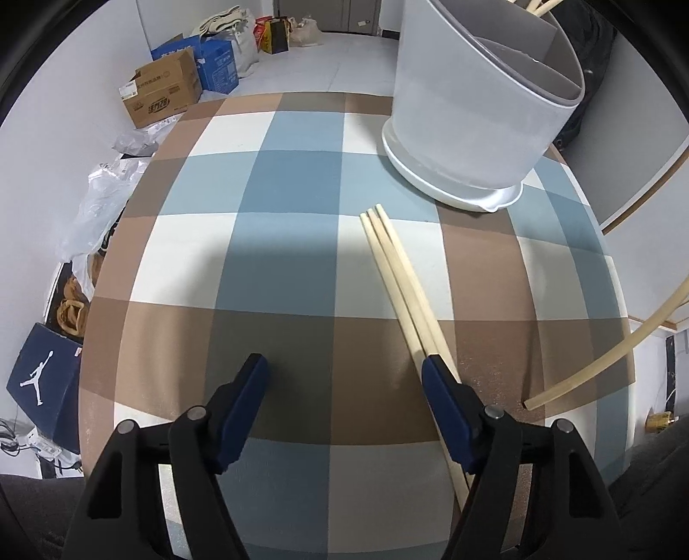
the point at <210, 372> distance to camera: 12 centimetres
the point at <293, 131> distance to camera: 18 centimetres
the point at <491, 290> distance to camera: 14 centimetres
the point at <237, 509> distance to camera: 9 centimetres
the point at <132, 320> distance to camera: 12 centimetres
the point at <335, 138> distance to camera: 18 centimetres
